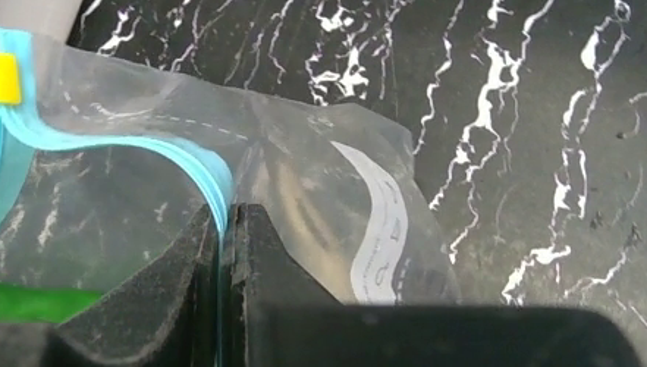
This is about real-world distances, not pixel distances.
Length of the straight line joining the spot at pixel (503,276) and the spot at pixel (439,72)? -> 14.5 cm
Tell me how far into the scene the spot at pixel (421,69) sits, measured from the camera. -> 45.8 cm
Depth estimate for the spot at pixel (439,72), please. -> 45.4 cm
